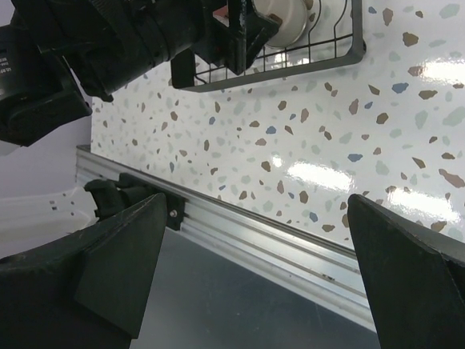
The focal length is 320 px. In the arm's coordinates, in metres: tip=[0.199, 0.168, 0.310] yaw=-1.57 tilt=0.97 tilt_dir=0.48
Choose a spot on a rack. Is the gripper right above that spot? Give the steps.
Rack: at (331, 42)
Going straight down, the gripper lands at: (390, 167)
Offset right in the image: about -0.075 m
Offset up in the image: about 0.166 m
Image right, in the arm's axes = (cos(yaw), sin(yaw)) = (cos(-1.57), sin(-1.57)) = (0.001, -1.000)
Image up, in the arm's axes = (-sin(yaw), cos(yaw)) = (1.000, 0.001)
Move = offset right * image right + offset up * image up = -0.075 * (0.001, -1.000) + 0.166 * (1.000, 0.001) = (0.166, 0.075) m
New position = tip + move = (0.199, 0.168) + (0.166, 0.075) = (0.365, 0.243) m
Distance to move = sqrt(0.166^2 + 0.075^2) = 0.182 m
Lined up (within 0.02 m)? 0.182 >= 0.02, so no
